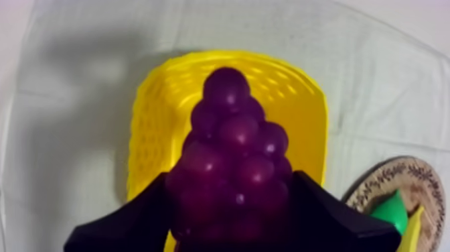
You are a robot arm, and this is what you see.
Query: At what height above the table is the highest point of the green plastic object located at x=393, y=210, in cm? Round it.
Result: 6
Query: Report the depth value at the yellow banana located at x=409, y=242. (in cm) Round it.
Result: 34
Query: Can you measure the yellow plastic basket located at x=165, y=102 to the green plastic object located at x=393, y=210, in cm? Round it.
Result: 37
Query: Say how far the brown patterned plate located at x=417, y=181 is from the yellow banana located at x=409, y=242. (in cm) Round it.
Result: 11
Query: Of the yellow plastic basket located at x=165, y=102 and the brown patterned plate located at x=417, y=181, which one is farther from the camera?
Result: brown patterned plate
